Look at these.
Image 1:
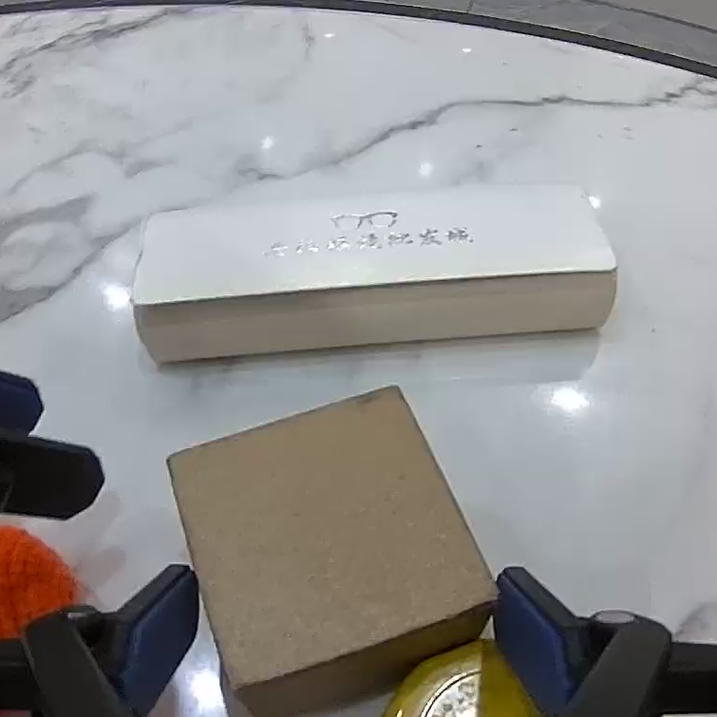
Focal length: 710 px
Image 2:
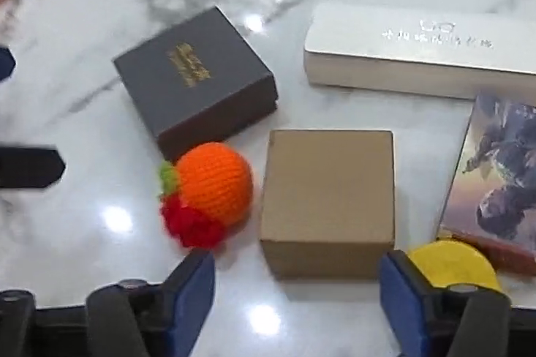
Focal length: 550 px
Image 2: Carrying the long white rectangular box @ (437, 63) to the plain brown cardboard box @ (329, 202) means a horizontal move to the left in the frame.
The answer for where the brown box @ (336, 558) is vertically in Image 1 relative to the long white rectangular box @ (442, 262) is down.
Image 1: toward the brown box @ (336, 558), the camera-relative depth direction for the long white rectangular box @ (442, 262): closer
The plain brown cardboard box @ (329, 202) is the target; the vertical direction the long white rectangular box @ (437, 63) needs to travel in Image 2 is down.
